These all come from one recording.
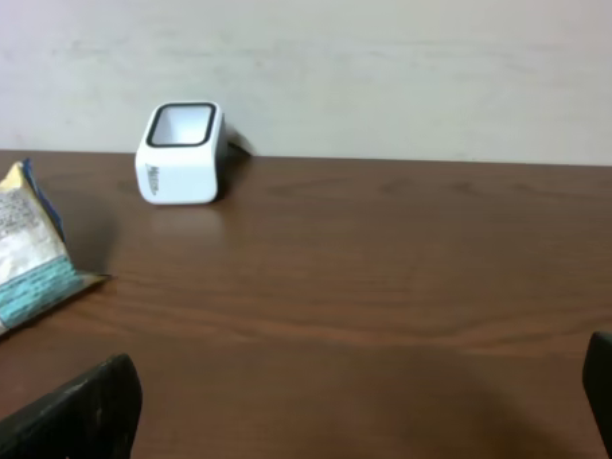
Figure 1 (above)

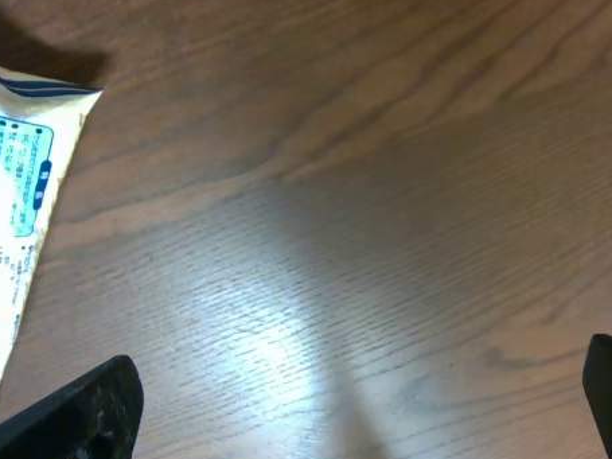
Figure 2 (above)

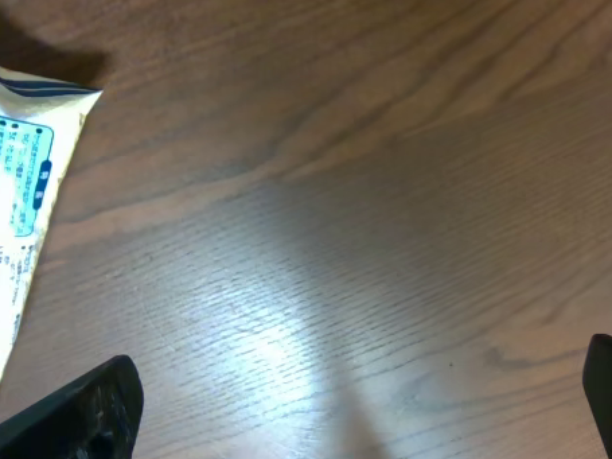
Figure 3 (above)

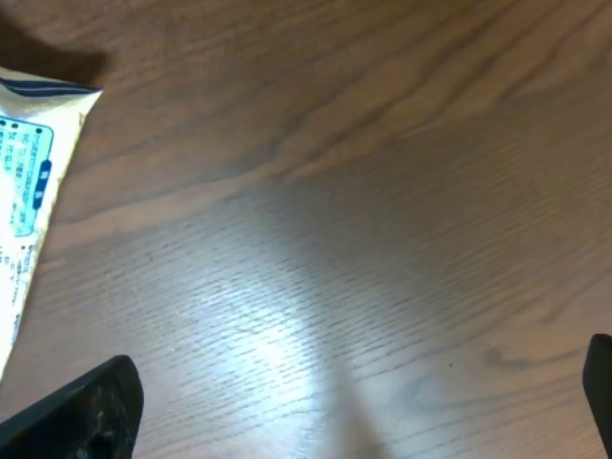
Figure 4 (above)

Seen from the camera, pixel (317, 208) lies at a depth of 10.9 inches.
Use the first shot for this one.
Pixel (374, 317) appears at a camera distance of 13.4 inches.
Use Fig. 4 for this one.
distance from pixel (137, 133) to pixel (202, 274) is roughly 3.6 inches
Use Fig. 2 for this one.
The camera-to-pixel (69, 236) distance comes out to 10.6 inches.
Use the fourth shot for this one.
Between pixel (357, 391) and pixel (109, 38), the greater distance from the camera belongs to pixel (357, 391).
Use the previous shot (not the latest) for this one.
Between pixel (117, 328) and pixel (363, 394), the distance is 7.0 inches.
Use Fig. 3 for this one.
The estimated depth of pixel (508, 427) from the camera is 14.0 inches.
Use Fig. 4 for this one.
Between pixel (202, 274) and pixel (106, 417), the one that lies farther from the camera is pixel (202, 274).
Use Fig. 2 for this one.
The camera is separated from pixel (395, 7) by 9.5 inches.
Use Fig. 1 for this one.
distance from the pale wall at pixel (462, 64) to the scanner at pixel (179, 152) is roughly 13.7 inches
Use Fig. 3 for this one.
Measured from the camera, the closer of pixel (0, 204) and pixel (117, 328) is pixel (0, 204).
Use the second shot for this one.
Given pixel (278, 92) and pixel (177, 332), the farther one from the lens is pixel (177, 332).
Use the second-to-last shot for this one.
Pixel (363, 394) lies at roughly 12.9 inches from the camera.
